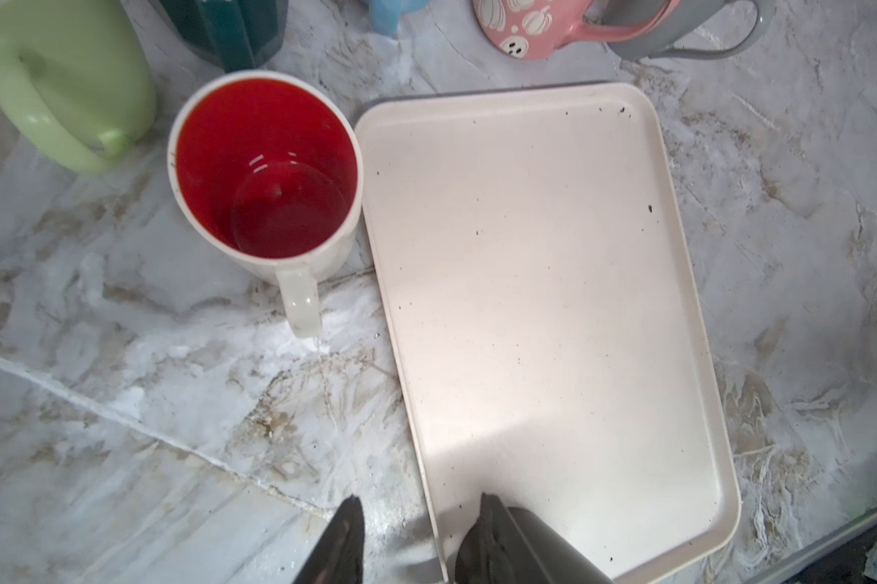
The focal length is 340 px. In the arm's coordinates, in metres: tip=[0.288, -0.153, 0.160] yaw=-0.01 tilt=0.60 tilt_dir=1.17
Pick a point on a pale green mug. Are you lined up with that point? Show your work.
Pale green mug: pixel (51, 58)
Going straight down, the gripper lands at: (367, 418)
Gap right in the image ~ -0.137 m
Gap up in the image ~ 0.157 m
Image right, in the arm's axes = (cos(yaw), sin(yaw)) = (cos(-0.01), sin(-0.01)) = (1.000, -0.010)
Image up, in the arm's axes = (-sin(yaw), cos(yaw)) = (0.010, 1.000)
Move = gap right * image right + gap up * image up = -0.137 * (1.000, -0.010) + 0.157 * (0.010, 1.000) = (-0.135, 0.158) m
Goal = tip + move = (0.288, -0.153) + (-0.135, 0.158) = (0.153, 0.005) m
Distance to move = sqrt((-0.135)**2 + 0.158**2) = 0.208 m
Lined up (within 0.02 m)? 0.208 >= 0.02, so no
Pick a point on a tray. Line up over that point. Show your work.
Tray: pixel (542, 307)
Going straight down, the gripper lands at: (367, 418)
Gap right in the image ~ 0.137 m
Gap up in the image ~ 0.075 m
Image right, in the arm's axes = (cos(yaw), sin(yaw)) = (cos(-0.01), sin(-0.01)) = (1.000, -0.010)
Image up, in the arm's axes = (-sin(yaw), cos(yaw)) = (0.010, 1.000)
Move = gap right * image right + gap up * image up = 0.137 * (1.000, -0.010) + 0.075 * (0.010, 1.000) = (0.138, 0.074) m
Goal = tip + move = (0.288, -0.153) + (0.138, 0.074) = (0.426, -0.079) m
Distance to move = sqrt(0.138**2 + 0.074**2) = 0.157 m
Already lined up (within 0.02 m)? 0.157 >= 0.02, so no
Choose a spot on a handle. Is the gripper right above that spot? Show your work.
Handle: pixel (296, 284)
Going straight down, the gripper lands at: (367, 418)
Gap right in the image ~ -0.042 m
Gap up in the image ~ 0.075 m
Image right, in the arm's axes = (cos(yaw), sin(yaw)) = (cos(-0.01), sin(-0.01)) = (1.000, -0.010)
Image up, in the arm's axes = (-sin(yaw), cos(yaw)) = (0.010, 1.000)
Move = gap right * image right + gap up * image up = -0.042 * (1.000, -0.010) + 0.075 * (0.010, 1.000) = (-0.041, 0.075) m
Goal = tip + move = (0.288, -0.153) + (-0.041, 0.075) = (0.247, -0.078) m
Distance to move = sqrt((-0.041)**2 + 0.075**2) = 0.085 m
Lined up (within 0.02 m)? 0.085 >= 0.02, so no
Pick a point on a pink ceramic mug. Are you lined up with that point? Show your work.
Pink ceramic mug: pixel (525, 26)
Going straight down, the gripper lands at: (367, 418)
Gap right in the image ~ 0.108 m
Gap up in the image ~ 0.264 m
Image right, in the arm's axes = (cos(yaw), sin(yaw)) = (cos(-0.01), sin(-0.01)) = (1.000, -0.010)
Image up, in the arm's axes = (-sin(yaw), cos(yaw)) = (0.010, 1.000)
Move = gap right * image right + gap up * image up = 0.108 * (1.000, -0.010) + 0.264 * (0.010, 1.000) = (0.111, 0.263) m
Goal = tip + move = (0.288, -0.153) + (0.111, 0.263) = (0.399, 0.110) m
Distance to move = sqrt(0.111**2 + 0.263**2) = 0.285 m
Lined up (within 0.02 m)? 0.285 >= 0.02, so no
